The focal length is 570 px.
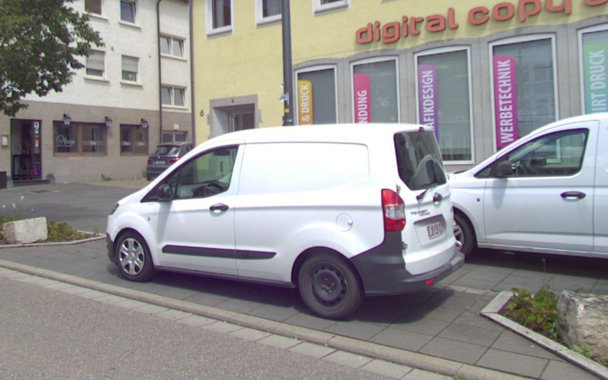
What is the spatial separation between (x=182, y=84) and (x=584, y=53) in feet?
62.6

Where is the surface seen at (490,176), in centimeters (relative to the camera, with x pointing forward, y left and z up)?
(708, -215, 18)

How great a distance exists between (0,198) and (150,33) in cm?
1203

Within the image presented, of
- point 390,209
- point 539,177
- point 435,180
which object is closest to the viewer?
point 390,209

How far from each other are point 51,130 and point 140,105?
16.3 feet

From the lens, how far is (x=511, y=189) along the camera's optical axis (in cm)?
701

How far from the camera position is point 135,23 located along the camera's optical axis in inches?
981

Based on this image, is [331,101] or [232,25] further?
[232,25]

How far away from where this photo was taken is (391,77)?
1527cm

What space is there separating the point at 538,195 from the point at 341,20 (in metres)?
10.1

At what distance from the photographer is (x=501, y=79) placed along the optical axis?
13846mm

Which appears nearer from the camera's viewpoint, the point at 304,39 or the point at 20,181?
the point at 304,39

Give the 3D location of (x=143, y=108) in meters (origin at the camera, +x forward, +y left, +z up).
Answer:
(25.26, 7.38, 3.61)

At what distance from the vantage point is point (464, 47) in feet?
46.5

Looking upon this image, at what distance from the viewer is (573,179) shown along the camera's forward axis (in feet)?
22.0

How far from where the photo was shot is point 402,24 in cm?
1484

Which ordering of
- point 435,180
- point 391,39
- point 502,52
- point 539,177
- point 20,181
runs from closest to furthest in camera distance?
point 435,180
point 539,177
point 502,52
point 391,39
point 20,181

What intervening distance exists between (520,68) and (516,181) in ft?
25.0

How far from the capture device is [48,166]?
68.4 feet

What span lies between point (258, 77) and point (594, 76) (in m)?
8.71

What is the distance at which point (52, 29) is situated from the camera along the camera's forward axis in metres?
9.77

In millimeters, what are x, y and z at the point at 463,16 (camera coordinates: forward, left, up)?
(14075, -3795, 4073)
